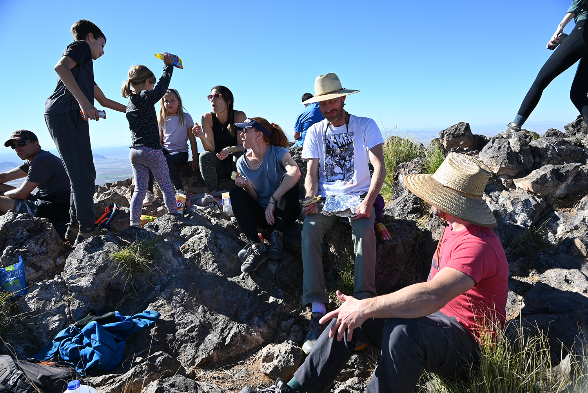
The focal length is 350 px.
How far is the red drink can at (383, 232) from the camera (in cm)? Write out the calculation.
Endpoints: (377, 223), (387, 240)
Real span: about 21.6 cm
Span in pixels = sqrt((387 - 377)^2 + (240 - 223)^2) = 20 px
Depth = focal length * real span / span in pixels = 350 * 21.6 / 20 = 378.0 cm
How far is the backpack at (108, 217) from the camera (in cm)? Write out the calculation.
Endpoints: (117, 204), (100, 226)
Real span: about 35.5 cm
Span in pixels = sqrt((117 - 100)^2 + (226 - 204)^2) = 28 px
Depth = focal length * real span / span in pixels = 350 * 35.5 / 28 = 443.8 cm
